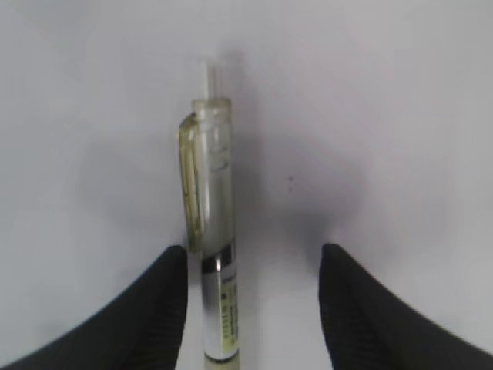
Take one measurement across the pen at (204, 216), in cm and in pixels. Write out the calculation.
Real span ≈ 1.4 cm
Edge pixels: (186, 217), (234, 216)
Apparent span = √((234 - 186)² + (217 - 216)²) = 48 px
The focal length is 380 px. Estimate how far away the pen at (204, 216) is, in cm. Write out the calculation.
Distance = focal length × real span / apparent span = 380 × 1.4 / 48 = 11.1 cm
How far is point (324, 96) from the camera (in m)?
0.11
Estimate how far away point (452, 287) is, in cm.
13.1
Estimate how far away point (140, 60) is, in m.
0.10
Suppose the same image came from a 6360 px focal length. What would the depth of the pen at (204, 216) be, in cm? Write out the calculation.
Distance = focal length × real span / apparent span = 6360 × 1.4 / 48 = 185.5 cm
